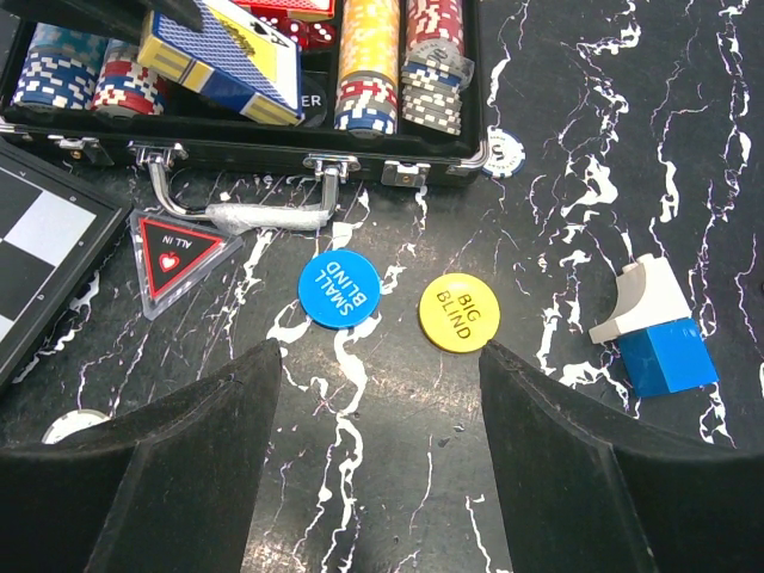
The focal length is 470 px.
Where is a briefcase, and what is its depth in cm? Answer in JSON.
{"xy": [197, 134], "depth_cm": 27.5}
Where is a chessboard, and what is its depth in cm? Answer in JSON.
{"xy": [60, 227], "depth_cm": 26.6}
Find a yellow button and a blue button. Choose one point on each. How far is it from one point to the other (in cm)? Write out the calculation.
Yellow button: pixel (460, 315), depth ~ 28.8 cm
Blue button: pixel (338, 289), depth ~ 28.7 cm
Difference in the image plane ~ 7.6 cm
Depth difference = 28.8 - 28.7 = 0.1 cm
Total distance = sqrt(difference in the image plane**2 + depth difference**2) = sqrt(7.6**2 + 0.1**2) = 7.6 cm
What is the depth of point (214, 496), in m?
0.092
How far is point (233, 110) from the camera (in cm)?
29.7
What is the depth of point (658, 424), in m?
0.284
